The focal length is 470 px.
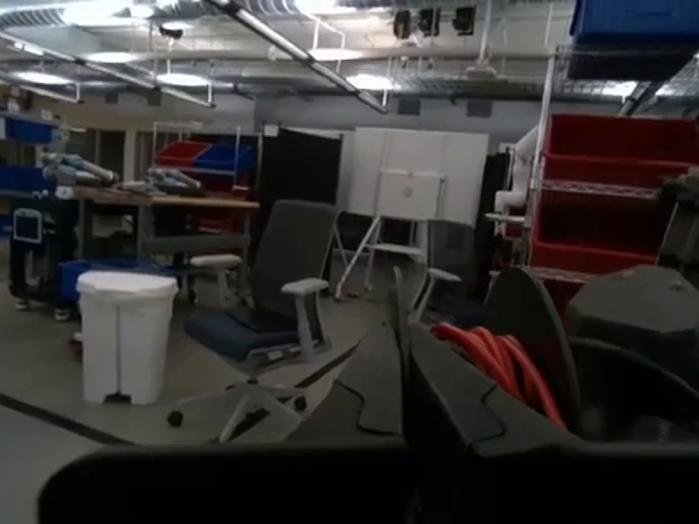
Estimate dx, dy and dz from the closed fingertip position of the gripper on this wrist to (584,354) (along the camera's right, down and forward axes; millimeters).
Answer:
(110, 28, 133)

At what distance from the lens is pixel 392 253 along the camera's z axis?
5.142m

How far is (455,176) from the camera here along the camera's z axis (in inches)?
184.37

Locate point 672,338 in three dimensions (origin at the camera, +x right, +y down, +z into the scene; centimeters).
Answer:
(15.4, 3.7, 21.9)

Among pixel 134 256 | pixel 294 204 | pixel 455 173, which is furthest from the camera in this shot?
pixel 455 173

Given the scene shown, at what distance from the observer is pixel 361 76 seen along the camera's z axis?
507.3cm

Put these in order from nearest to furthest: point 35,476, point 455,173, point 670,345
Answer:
point 670,345, point 35,476, point 455,173

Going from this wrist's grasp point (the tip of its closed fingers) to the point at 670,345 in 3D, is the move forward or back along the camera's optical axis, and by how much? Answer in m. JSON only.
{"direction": "forward", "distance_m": 0.111}

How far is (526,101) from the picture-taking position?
4.919 metres

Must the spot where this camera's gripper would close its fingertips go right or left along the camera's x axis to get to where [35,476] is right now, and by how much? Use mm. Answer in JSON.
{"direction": "left", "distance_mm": 1160}

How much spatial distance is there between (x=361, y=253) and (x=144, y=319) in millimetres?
3182

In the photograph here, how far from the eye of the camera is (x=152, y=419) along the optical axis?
220.3cm

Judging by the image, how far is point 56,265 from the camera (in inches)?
134.88

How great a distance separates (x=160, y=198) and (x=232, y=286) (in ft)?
3.787

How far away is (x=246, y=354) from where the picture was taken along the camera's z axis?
192.7 centimetres

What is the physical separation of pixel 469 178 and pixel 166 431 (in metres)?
3.585

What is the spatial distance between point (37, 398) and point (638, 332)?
2726mm

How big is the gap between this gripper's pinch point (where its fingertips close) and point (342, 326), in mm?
3983

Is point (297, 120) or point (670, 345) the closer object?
point (670, 345)

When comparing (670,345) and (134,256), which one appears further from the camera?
(134,256)

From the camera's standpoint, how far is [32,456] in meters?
1.839

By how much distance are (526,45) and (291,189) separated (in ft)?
8.089

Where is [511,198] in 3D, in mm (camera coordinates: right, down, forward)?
(809, -316, 2329)

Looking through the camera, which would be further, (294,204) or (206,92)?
(206,92)

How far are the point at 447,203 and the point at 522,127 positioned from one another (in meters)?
1.197

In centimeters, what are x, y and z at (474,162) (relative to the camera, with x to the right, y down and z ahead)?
(122.5, -98.2, 461.3)

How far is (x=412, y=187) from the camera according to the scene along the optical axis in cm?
484.1
